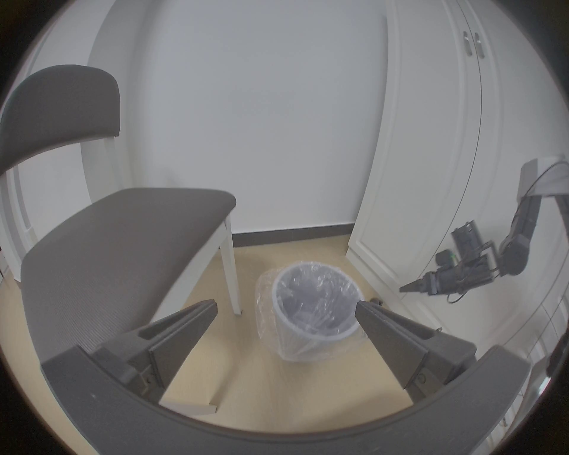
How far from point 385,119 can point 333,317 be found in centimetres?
77.4

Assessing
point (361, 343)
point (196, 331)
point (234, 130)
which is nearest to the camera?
point (196, 331)

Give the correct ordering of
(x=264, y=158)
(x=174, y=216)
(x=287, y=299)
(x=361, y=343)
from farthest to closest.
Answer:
(x=264, y=158) > (x=361, y=343) > (x=287, y=299) > (x=174, y=216)

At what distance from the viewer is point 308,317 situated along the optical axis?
17.04 inches

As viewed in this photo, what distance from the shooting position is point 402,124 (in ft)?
1.359

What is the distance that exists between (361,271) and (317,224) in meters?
0.379

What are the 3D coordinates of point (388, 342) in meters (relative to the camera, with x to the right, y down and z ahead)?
(0.049, 0.055, 0.053)

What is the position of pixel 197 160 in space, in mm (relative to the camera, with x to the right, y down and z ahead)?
(-367, -285, 563)

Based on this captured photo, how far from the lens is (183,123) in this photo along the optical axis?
1.533 ft

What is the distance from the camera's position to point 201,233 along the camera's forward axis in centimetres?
17.7

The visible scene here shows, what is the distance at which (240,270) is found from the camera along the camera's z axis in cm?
69.7

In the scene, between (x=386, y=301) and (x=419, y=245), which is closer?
(x=419, y=245)

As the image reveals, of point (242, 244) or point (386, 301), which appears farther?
point (242, 244)

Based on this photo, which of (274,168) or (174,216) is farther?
(274,168)

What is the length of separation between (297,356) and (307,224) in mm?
729

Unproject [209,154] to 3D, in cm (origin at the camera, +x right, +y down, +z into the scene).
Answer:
(-31.5, -30.9, 56.9)

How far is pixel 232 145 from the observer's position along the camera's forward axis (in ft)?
1.906

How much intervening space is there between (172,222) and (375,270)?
0.759 meters

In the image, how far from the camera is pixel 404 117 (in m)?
0.400

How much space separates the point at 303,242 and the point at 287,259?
0.198 meters

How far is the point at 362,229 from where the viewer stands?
0.702 meters

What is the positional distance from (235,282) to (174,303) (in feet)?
1.014

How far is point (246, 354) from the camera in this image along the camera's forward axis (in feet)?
1.262
